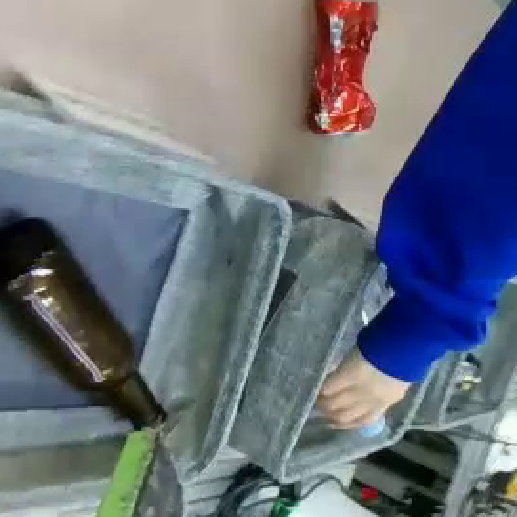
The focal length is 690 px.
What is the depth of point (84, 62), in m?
0.398
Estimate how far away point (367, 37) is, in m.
0.561
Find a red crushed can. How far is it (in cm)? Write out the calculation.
Pixel: (342, 63)
Opposite edges: (311, 62), (367, 62)
Size in pixels = 367 − 311 = 56 px
True size ≈ 4.7 cm
Depth = focal length × true size / size in pixels = 690 × 4.7 / 56 = 57.9 cm
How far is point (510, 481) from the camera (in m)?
2.292
